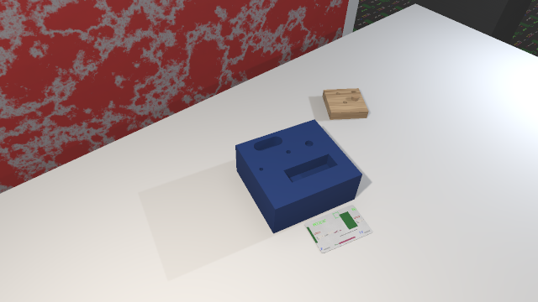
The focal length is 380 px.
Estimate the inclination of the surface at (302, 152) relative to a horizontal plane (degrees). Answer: 0
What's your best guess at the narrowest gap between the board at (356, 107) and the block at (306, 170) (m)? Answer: 0.08
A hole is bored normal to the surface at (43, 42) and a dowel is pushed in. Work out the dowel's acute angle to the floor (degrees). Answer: 0
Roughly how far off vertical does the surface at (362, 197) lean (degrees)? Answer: 90
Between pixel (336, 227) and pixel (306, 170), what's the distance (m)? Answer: 0.10
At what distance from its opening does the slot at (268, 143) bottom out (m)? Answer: 0.02
